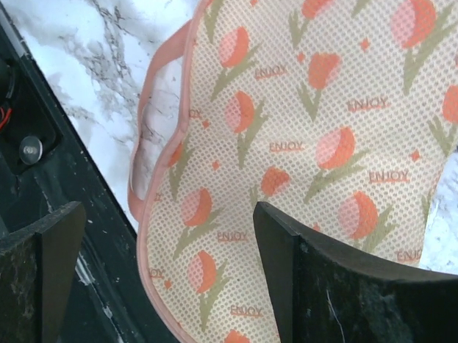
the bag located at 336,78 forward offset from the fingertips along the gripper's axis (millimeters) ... 85
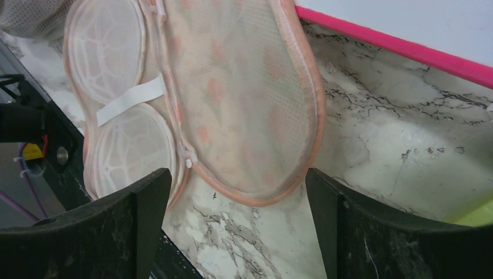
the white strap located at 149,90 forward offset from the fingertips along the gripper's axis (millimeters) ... 161
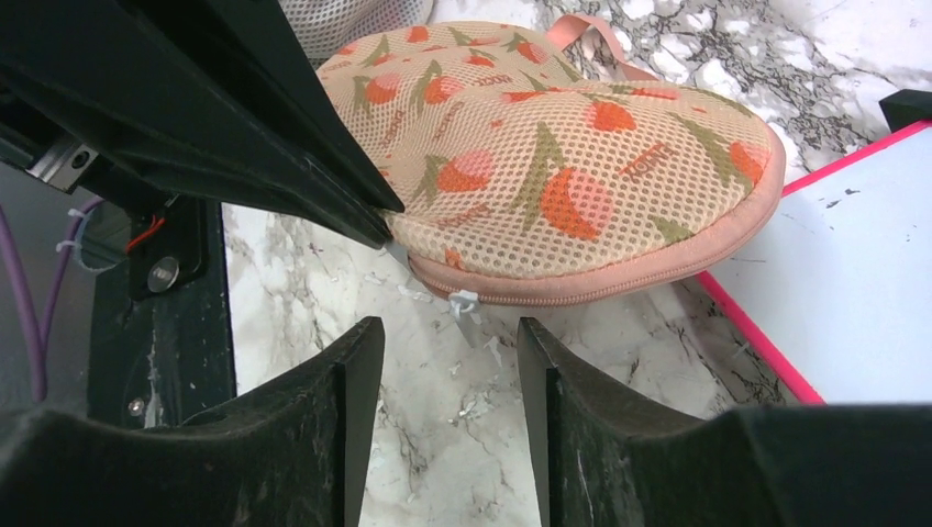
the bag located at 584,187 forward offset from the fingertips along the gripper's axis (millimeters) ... 35
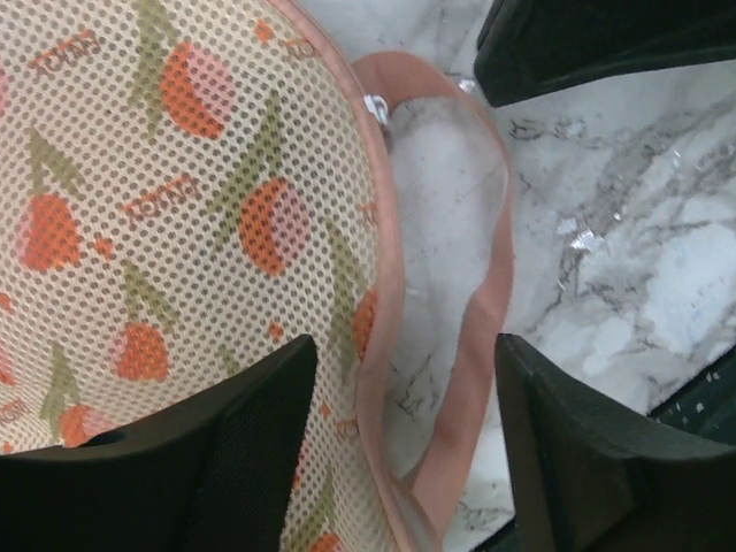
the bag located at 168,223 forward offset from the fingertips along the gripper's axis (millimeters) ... 29
